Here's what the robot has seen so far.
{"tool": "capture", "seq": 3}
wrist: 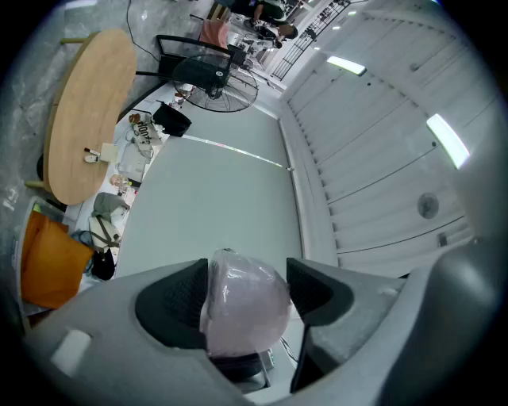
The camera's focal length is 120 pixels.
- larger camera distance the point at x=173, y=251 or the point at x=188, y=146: the point at x=188, y=146
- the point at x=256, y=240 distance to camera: 1.26 meters
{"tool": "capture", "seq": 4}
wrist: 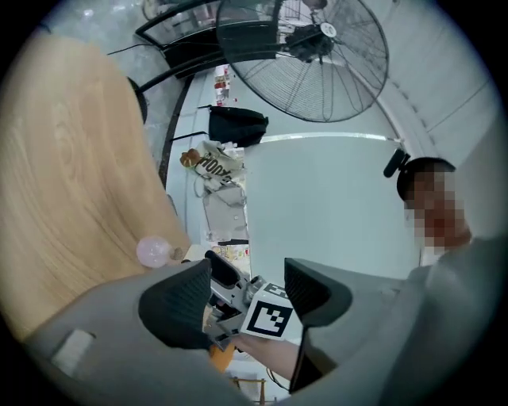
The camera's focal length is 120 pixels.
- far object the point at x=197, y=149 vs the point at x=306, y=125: the point at x=306, y=125
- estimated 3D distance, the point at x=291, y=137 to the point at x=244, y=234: 0.94 meters
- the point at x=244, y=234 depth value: 0.82 meters
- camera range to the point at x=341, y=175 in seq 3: 1.59 meters
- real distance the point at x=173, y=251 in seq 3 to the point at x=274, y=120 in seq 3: 3.40 meters
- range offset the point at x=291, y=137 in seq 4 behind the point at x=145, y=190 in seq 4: 0.75 meters
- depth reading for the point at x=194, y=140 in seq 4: 0.79 meters
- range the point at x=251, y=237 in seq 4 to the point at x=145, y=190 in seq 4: 0.74 meters
